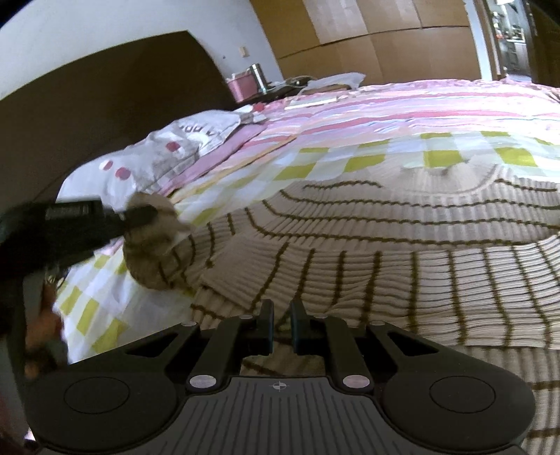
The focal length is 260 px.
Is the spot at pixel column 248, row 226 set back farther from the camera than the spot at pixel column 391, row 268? Yes
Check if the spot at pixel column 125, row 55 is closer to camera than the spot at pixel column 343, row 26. Yes
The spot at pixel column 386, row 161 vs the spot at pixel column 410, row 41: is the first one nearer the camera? Yes
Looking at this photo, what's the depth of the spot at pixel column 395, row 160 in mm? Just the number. 319
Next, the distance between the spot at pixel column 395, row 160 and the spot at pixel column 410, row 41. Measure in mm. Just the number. 1911
